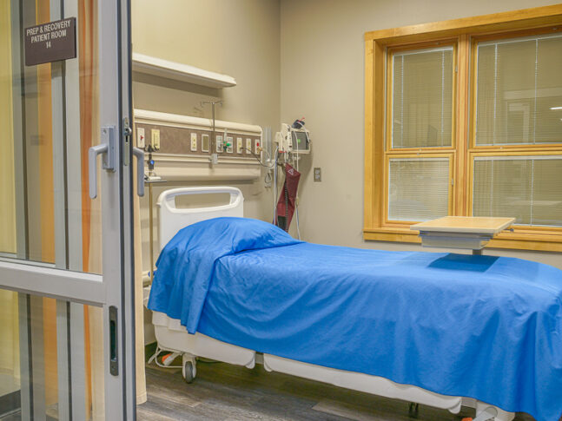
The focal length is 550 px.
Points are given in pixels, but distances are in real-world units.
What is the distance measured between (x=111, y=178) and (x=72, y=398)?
61cm

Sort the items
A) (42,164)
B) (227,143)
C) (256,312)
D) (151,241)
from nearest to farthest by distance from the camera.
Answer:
1. (42,164)
2. (256,312)
3. (151,241)
4. (227,143)

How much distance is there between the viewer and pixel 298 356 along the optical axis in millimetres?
2476

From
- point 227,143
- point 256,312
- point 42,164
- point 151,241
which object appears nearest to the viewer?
point 42,164

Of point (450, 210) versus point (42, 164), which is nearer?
point (42, 164)

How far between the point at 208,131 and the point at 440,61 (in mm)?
1816

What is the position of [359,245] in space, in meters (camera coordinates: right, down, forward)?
(0.60, 0.27, 4.26)

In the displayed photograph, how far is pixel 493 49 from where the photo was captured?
12.9 ft

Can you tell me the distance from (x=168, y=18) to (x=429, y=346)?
242 cm

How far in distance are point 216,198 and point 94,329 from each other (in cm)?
243

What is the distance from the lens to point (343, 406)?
267 centimetres

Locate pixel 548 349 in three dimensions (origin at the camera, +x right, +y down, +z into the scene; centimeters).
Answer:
(95, 49, 200)

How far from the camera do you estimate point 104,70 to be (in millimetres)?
1199

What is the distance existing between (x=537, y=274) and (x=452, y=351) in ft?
1.92

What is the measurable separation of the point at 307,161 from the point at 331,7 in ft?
3.90

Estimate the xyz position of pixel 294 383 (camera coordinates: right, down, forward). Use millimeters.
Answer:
(69, 936, 2986)

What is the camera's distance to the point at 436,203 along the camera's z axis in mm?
4155

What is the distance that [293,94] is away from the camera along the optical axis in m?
4.48

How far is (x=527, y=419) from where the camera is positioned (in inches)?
99.6

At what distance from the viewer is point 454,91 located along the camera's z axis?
402 centimetres

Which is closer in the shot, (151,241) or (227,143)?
(151,241)

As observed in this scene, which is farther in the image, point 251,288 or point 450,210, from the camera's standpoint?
point 450,210

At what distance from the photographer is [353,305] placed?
7.73 ft
